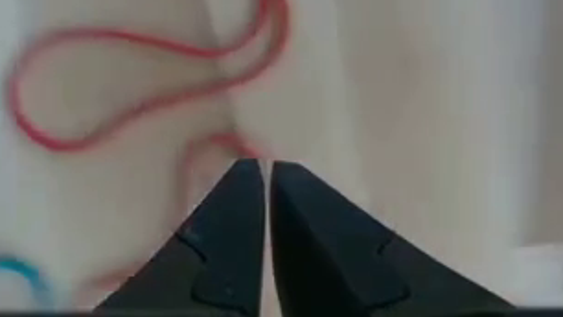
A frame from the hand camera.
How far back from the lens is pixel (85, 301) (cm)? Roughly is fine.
about 18 cm
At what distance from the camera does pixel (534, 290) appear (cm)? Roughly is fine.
about 20 cm
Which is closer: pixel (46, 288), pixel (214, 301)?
pixel (214, 301)
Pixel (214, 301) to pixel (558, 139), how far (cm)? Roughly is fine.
about 16 cm
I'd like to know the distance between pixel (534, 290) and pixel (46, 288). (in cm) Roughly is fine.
about 15 cm
